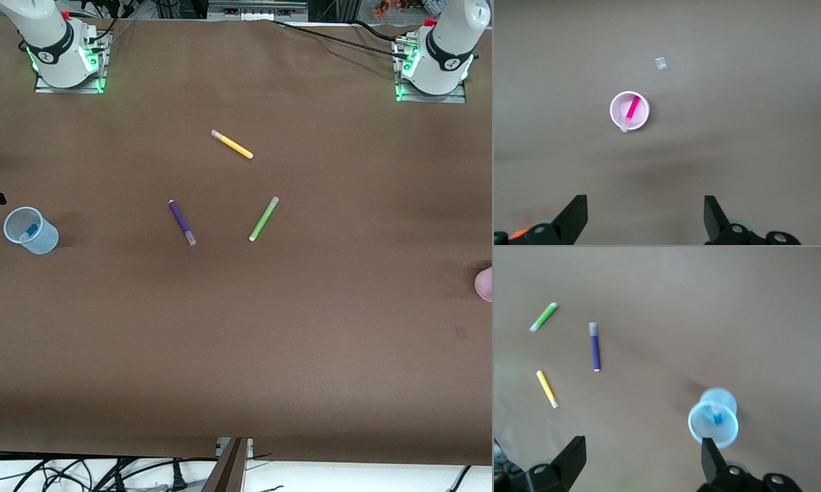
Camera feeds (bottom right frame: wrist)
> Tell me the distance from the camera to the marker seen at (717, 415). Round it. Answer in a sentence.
The photo places the marker seen at (717, 415) at a depth of 44 centimetres.
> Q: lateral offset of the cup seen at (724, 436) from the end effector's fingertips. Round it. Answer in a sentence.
The left-right offset of the cup seen at (724, 436) with respect to the end effector is 14 centimetres to the right.
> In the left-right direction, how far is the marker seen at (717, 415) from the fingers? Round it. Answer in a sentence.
The arm's lateral step to align the jaws with the marker seen at (717, 415) is 14 centimetres to the right.
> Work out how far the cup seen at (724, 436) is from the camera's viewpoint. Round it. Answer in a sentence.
Along the camera's viewing axis, the cup seen at (724, 436) is 38 centimetres out.
